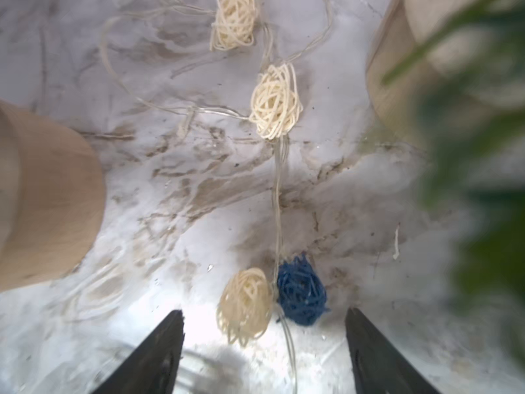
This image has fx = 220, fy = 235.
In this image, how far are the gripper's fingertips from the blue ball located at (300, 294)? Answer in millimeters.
about 25 mm
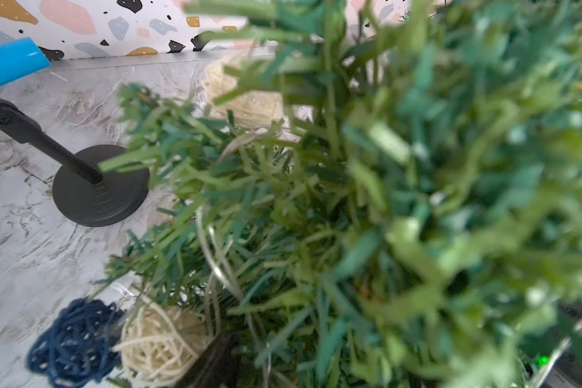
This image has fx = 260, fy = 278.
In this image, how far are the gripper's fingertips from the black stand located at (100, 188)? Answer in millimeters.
about 405 mm
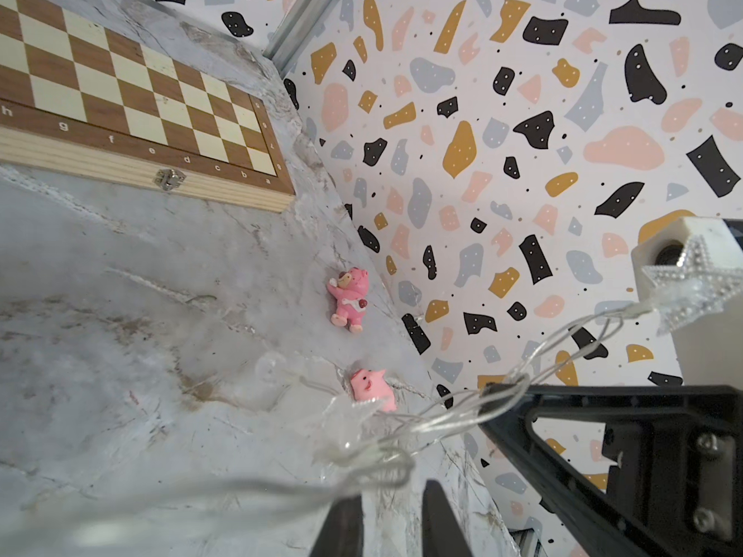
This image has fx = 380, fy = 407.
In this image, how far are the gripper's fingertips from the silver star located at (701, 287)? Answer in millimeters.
about 136 mm
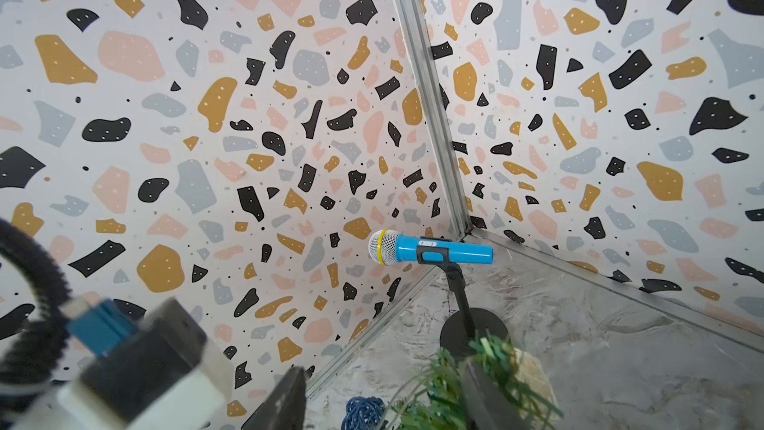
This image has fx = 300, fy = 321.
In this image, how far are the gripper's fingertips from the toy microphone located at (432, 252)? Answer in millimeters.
about 324 mm
